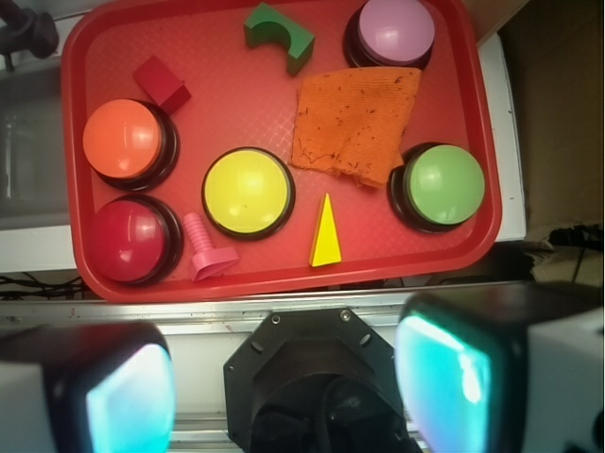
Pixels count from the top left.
In photo terms, if a rope tied to the green button at (441, 184) is pulled rightwards, does the green button at (441, 184) move toward the centre or away from the centre?
Answer: away from the centre
Of the green button at (441, 184) or the yellow wedge, which would a left-moving sweep hit last?
Answer: the yellow wedge
